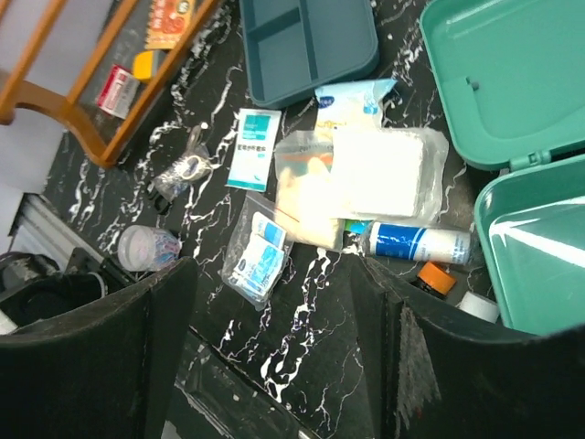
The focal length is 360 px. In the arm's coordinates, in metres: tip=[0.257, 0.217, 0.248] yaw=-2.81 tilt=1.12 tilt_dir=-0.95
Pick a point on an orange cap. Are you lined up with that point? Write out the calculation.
Orange cap: at (433, 274)
Spot straight below the gripper: (400, 273)
Offset right in the image ~ 0.035 m
Offset up in the image ~ -0.003 m
Image right, in the arm's axes = (cos(yaw), sin(yaw)) = (cos(-2.81), sin(-2.81)) = (-0.946, -0.326)
Image up, in the arm's axes = (-sin(yaw), cos(yaw)) = (0.326, -0.946)
Move = offset right * image right + offset up * image up = 0.035 * (-0.946, -0.326) + (-0.003) * (0.326, -0.946) = (-0.034, -0.009) m
Target = tip + move = (0.257, 0.217) + (-0.034, -0.009) = (0.223, 0.208) m
Distance to move = sqrt((-0.034)**2 + (-0.009)**2) = 0.035 m
Lined up (within 0.02 m)? 0.035 >= 0.02, so no
